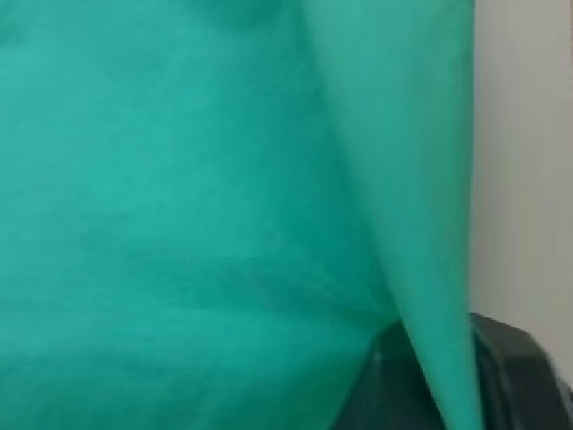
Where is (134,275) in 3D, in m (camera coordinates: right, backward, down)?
(-0.022, -0.098, 0.009)

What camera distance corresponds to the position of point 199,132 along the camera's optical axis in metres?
0.12

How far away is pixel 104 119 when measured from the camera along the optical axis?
0.12 meters

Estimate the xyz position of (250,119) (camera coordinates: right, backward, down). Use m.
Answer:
(-0.006, -0.115, -0.016)

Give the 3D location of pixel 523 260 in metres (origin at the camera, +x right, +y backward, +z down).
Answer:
(0.046, -0.124, 0.009)

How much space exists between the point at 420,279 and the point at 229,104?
0.06 m

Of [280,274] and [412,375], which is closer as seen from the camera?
[412,375]

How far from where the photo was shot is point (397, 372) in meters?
0.07

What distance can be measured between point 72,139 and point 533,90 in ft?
0.34

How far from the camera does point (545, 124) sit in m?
0.15

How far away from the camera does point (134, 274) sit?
0.10 metres

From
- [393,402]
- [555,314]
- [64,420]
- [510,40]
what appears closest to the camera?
[393,402]

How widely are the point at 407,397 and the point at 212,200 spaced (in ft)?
0.17

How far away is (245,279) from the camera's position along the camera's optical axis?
0.10 m

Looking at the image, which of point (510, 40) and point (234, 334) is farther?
point (510, 40)

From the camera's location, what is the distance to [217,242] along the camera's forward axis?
10.0 centimetres

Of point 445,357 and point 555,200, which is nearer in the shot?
point 445,357

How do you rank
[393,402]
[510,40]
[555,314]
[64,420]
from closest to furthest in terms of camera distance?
[393,402]
[64,420]
[555,314]
[510,40]

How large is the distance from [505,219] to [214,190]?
61 mm

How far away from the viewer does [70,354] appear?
9.0cm

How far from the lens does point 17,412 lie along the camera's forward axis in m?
0.09

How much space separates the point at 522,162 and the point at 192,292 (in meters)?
0.08
